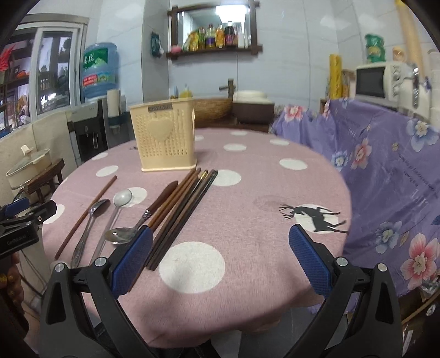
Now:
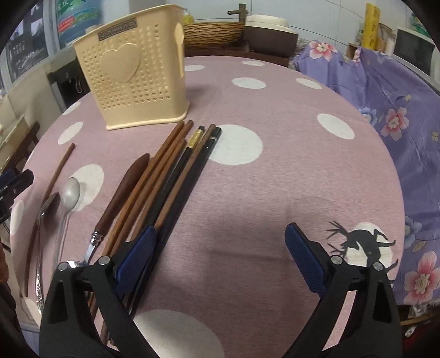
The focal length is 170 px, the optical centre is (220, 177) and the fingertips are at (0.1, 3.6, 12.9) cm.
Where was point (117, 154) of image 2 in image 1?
[154, 182]
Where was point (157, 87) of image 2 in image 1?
[180, 147]
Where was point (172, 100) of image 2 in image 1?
[188, 155]
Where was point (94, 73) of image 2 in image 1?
[142, 131]
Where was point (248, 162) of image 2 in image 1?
[233, 184]
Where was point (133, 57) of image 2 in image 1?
[168, 127]
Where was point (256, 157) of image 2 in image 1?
[238, 182]
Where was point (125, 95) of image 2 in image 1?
[160, 149]
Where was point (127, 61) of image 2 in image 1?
[164, 128]
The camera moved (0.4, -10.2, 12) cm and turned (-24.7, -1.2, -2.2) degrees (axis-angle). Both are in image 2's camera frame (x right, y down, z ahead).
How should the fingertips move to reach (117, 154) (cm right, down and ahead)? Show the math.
Same point in image 1: (154, 182)
Lens distortion: too large to triangulate
Depth ≈ 18.0 cm
Right of the camera ≈ -12.8 cm
Down from the camera ≈ -2.9 cm
From the fingertips = (right, down, depth) − fingertips = (-12.8, -2.9, 18.0) − (0.1, 3.6, 12.9) = (-12.9, -6.5, 5.1) cm
Would closing now pinch that exact spot? no
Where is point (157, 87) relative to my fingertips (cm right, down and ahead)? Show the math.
Same point in image 1: (180, 147)
Lens distortion: too large to triangulate
Depth ≈ 17.3 cm
Right of the camera ≈ -7.6 cm
Down from the camera ≈ -10.8 cm
From the fingertips = (right, down, depth) − fingertips = (-7.6, -10.8, 17.3) − (0.1, 3.6, 12.9) = (-7.7, -14.4, 4.4) cm
Would closing now pinch that exact spot? no
